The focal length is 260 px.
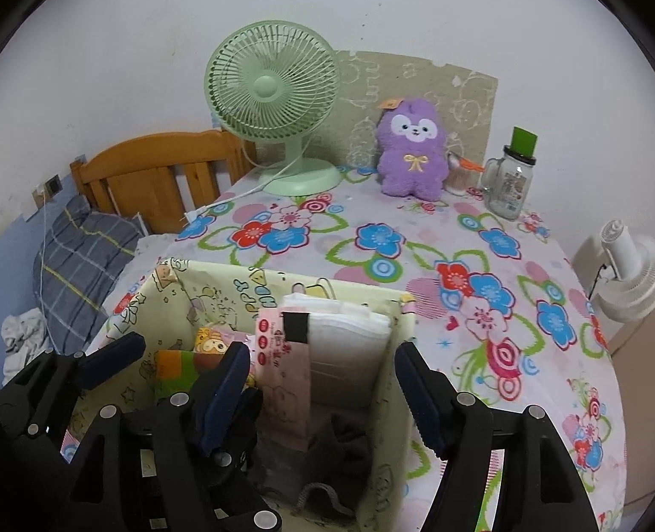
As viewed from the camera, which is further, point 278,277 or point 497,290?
point 497,290

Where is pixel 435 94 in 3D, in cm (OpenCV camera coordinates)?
(23.4, -37.5, 44.6)

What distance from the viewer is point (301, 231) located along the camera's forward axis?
0.391 meters

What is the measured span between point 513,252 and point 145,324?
0.494 metres

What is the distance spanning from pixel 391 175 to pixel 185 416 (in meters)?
0.483

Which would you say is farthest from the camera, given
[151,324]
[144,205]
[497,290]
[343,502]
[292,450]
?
[144,205]

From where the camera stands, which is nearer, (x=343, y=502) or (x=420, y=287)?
(x=343, y=502)

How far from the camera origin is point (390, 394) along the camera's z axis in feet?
0.416

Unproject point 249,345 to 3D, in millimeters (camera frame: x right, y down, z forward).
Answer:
(-54, 55, 169)

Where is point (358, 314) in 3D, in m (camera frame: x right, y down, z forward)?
(0.019, 0.029, 0.156)

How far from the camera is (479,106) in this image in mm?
431

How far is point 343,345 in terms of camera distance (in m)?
0.155

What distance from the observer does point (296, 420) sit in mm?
137

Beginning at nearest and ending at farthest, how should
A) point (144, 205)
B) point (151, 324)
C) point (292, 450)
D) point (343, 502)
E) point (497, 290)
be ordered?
point (343, 502)
point (292, 450)
point (151, 324)
point (497, 290)
point (144, 205)

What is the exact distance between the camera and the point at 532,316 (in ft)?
0.850

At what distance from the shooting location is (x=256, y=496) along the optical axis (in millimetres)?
62

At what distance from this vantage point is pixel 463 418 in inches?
2.47

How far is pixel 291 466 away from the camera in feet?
0.460

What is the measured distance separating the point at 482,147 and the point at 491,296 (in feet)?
1.329

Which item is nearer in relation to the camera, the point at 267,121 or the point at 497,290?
the point at 497,290

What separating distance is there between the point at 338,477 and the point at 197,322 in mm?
185

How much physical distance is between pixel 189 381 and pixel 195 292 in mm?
96

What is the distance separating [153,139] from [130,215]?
391mm
